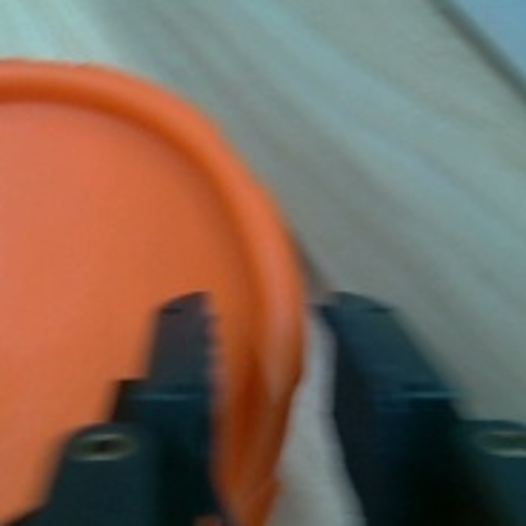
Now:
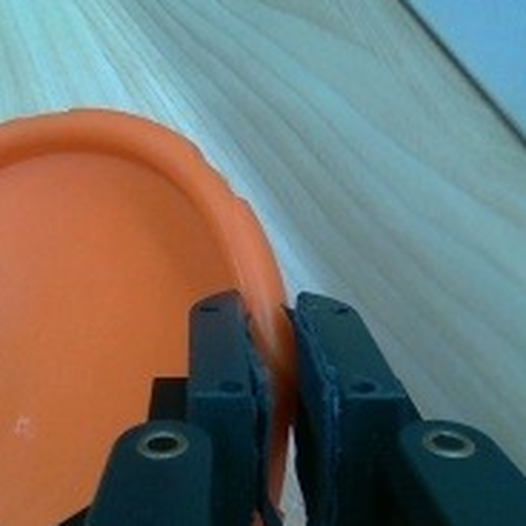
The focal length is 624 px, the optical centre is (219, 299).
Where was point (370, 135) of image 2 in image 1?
[298, 36]
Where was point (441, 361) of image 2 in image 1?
[380, 278]
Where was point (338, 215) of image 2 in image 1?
[262, 124]
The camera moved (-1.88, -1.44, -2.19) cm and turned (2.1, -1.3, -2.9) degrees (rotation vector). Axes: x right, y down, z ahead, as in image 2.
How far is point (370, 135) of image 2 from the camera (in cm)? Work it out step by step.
In image 1: (298, 36)
Lens distortion: small
With the camera's turn undone = (298, 36) rotated by (-2.1, 1.3, 2.9) degrees = (324, 66)
Disparity in y = 66 − 135 = -69 px
Pixels from centre = 66 − 299 = -233 px
Depth = (focal length × move down − pixels from centre × move ahead) ÷ disparity = (624 × (-1.44) − (-233) × (-2.19)) ÷ (-69) = (-898.56 − 510.27) ÷ (-69) = -1408.83 ÷ (-69) = 20.4 cm
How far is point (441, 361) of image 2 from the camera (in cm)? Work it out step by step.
In image 1: (380, 278)
Lens distortion: small
With the camera's turn undone = (380, 278) rotated by (-2.1, 1.3, 2.9) degrees = (395, 309)
Disparity in y = 309 − 361 = -52 px
Pixels from centre = 309 − 299 = 10 px
Depth = (focal length × move down − pixels from centre × move ahead) ÷ disparity = (624 × (-1.44) − 10 × (-2.19)) ÷ (-52) = (-898.56 − (-21.9)) ÷ (-52) = -876.66 ÷ (-52) = 16.9 cm
